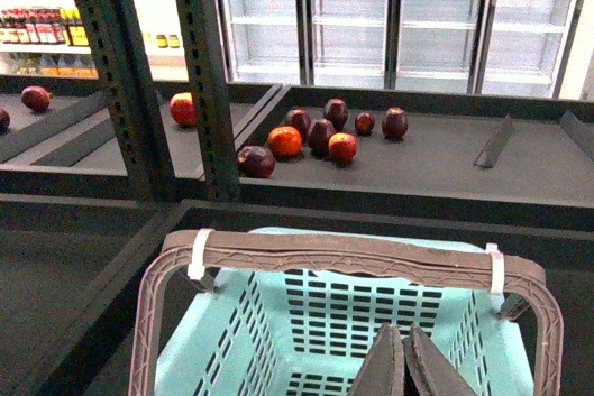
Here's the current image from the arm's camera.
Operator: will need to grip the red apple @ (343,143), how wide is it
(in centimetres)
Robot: 6.9 centimetres
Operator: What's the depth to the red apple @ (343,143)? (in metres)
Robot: 1.140 metres
